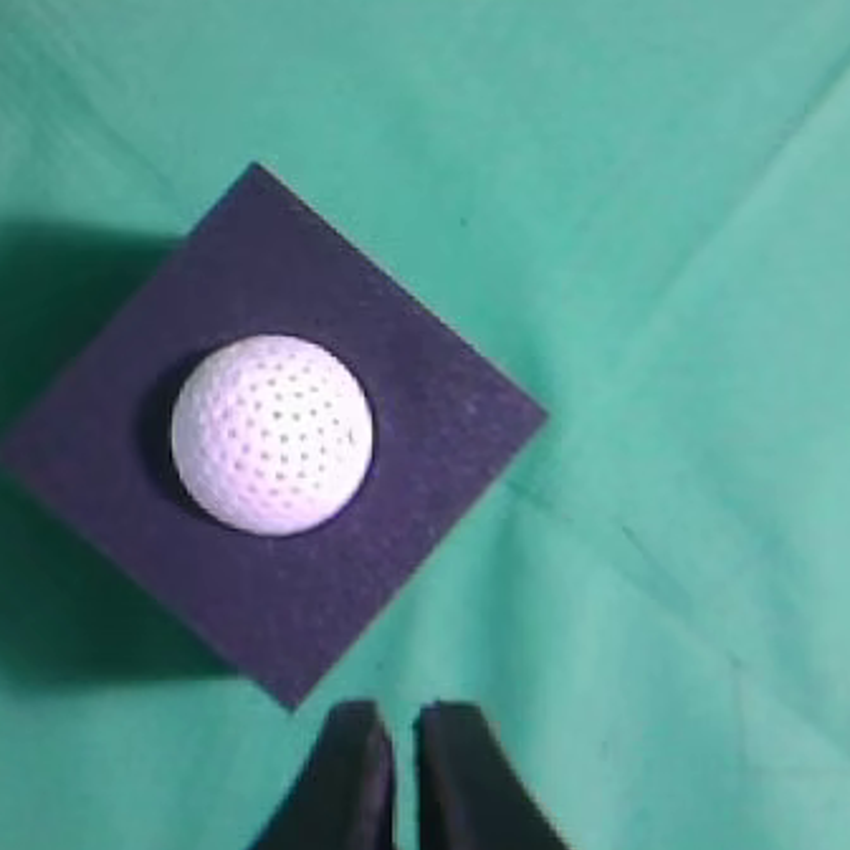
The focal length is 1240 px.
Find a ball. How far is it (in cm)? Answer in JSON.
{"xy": [269, 436], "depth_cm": 23.9}
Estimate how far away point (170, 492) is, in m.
0.254
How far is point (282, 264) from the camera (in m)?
0.258
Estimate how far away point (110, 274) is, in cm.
34.1
